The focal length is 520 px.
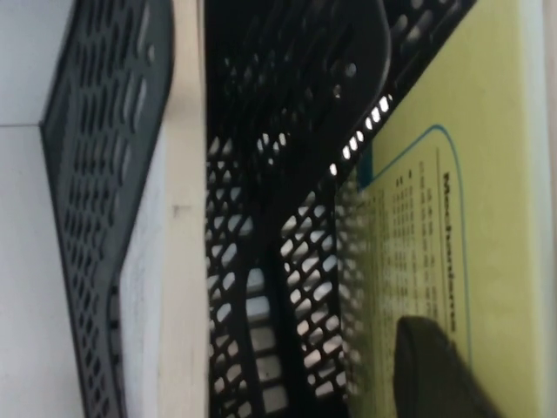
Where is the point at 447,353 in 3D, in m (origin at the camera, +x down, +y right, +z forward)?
(0.023, 0.029, 0.090)

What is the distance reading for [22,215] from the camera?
1.311 ft

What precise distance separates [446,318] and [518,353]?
2.6cm

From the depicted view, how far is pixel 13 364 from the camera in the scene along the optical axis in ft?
1.202

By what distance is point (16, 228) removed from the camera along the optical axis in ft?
1.297

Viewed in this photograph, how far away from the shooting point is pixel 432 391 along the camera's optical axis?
78 millimetres

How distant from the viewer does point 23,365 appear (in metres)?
0.369

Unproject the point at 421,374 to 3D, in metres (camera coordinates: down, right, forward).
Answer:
(0.025, 0.023, 0.083)

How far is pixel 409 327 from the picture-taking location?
101 millimetres

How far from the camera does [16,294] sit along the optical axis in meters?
0.383

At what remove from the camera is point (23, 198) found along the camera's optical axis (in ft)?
1.323

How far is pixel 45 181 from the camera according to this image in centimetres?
41.3

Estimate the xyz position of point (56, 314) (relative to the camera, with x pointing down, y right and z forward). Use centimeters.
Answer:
(7.3, -16.1, 39.0)

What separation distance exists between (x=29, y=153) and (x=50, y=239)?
70 millimetres
